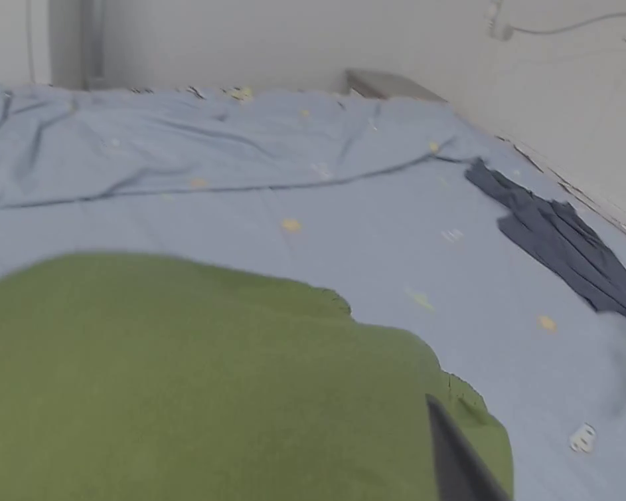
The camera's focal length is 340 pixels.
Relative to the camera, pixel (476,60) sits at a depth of 123 cm.
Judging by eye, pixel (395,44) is 160 cm from the camera.
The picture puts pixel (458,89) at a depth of 136 cm.
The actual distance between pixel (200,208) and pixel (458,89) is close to 133 cm.
